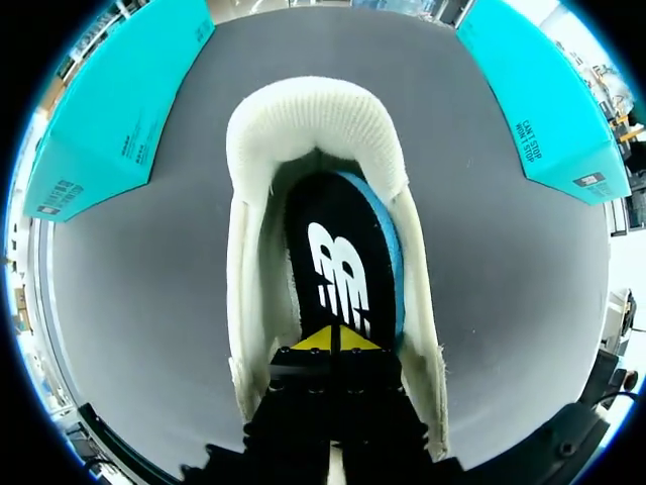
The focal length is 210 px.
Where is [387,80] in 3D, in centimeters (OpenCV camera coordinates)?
(5.1, -17.2, 16.2)

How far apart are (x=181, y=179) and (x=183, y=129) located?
6.1 centimetres

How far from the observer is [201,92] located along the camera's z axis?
5.95 inches

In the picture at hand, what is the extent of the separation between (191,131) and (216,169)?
6.4 cm

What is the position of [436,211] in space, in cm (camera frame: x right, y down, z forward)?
(8.1, -3.0, 15.9)

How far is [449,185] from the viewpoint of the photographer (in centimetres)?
16.0

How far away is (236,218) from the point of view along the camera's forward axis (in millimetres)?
68

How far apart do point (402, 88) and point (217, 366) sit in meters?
0.316

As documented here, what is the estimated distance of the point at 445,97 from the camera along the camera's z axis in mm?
165

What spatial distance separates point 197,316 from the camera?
144 mm

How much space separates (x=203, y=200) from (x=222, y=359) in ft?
0.443

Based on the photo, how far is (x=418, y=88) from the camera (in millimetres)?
164

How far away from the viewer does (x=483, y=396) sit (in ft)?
0.509

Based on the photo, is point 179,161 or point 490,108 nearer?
point 179,161

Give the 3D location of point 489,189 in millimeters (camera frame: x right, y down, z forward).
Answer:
(149, -58, 163)

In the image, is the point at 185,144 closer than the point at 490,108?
Yes

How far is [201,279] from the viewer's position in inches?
5.76

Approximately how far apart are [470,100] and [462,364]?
0.290 m

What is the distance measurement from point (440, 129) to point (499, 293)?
16.8 cm

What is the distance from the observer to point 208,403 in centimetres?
14.0
